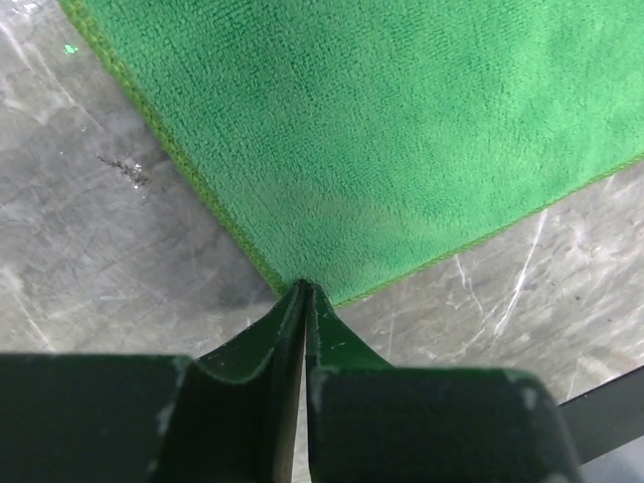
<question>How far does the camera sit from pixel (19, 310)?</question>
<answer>It's roughly 12.5 centimeters from the lens.</answer>
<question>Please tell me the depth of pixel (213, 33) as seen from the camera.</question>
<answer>Pixel (213, 33) sits about 9.6 centimeters away.</answer>
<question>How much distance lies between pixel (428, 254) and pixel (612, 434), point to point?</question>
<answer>The distance is about 31.1 centimeters.</answer>
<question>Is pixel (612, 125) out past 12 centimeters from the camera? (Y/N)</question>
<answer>Y</answer>
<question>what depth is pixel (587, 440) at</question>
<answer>Approximately 32.4 centimeters.</answer>
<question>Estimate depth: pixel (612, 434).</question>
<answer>Depth: 33.1 centimeters.</answer>
